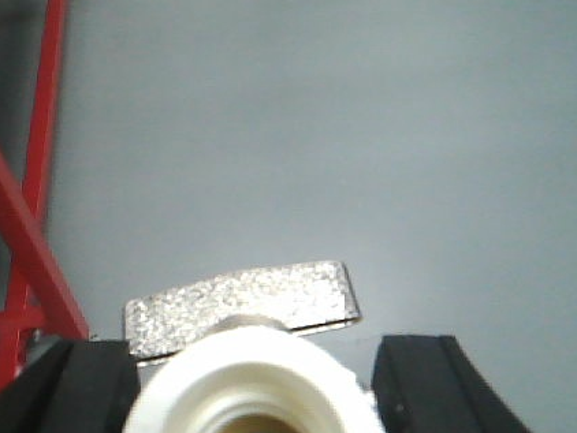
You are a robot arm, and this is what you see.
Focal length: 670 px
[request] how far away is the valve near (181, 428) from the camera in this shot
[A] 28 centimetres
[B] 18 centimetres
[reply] [B]
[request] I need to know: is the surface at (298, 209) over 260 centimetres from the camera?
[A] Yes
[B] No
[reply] [B]
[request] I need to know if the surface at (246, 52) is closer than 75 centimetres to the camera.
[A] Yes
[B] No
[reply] [B]
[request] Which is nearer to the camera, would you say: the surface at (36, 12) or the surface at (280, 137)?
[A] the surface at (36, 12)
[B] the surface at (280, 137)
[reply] [B]
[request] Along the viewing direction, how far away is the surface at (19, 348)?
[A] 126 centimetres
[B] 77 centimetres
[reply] [A]
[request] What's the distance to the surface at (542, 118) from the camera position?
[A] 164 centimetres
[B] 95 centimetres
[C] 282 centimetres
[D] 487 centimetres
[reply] [A]
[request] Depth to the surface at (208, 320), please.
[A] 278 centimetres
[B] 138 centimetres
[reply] [B]
